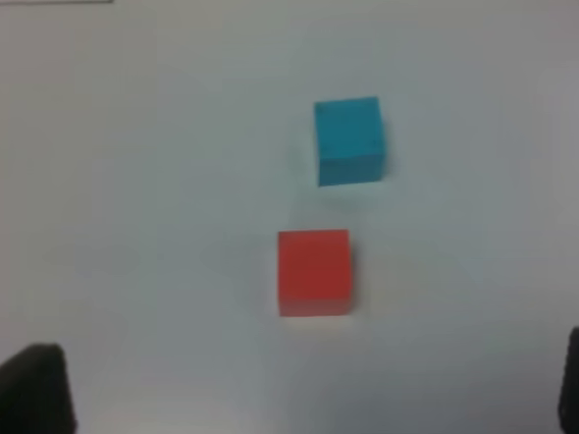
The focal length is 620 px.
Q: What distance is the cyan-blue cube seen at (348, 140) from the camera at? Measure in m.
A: 0.369 meters
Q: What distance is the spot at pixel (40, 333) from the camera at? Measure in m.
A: 0.365 meters
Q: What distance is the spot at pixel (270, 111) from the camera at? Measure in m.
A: 0.426 meters
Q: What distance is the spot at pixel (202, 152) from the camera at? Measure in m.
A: 0.413 meters
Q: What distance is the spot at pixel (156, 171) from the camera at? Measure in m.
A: 0.408 meters
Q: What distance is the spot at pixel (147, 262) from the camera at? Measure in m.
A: 0.382 meters
